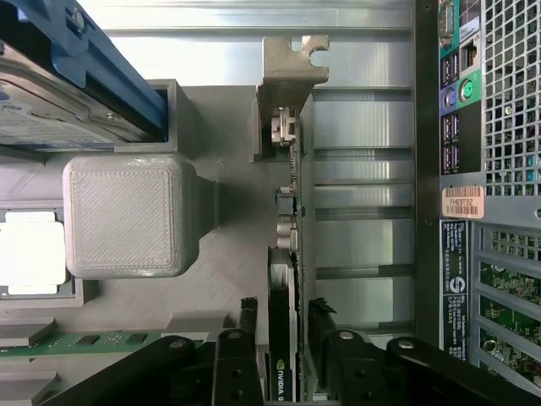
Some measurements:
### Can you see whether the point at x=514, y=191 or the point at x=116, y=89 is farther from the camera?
The point at x=514, y=191.

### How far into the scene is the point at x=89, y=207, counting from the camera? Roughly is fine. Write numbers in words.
Seventy-five millimetres.

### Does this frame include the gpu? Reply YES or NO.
YES.

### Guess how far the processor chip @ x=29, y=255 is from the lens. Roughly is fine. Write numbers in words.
One hundred ninety-five millimetres.

